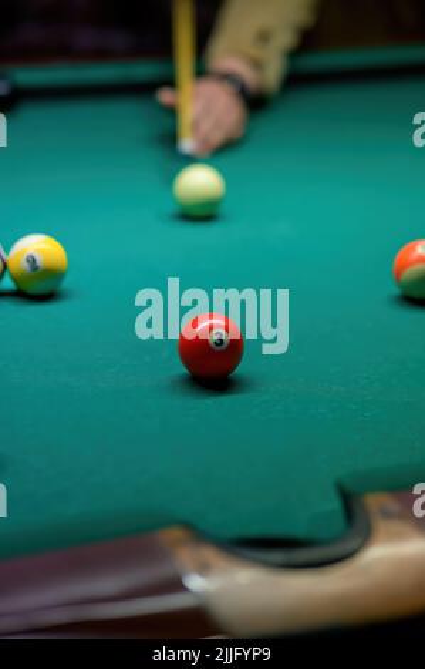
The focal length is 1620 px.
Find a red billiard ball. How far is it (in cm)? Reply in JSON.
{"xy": [211, 346], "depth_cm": 137.2}
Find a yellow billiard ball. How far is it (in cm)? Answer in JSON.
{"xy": [37, 265], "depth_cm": 157.8}
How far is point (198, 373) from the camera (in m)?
1.38
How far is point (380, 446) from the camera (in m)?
1.24
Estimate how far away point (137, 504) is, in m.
1.16
